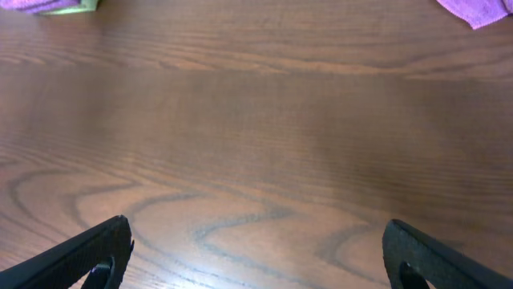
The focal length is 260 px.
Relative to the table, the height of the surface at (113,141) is 0 in.
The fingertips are 7 in off the table.
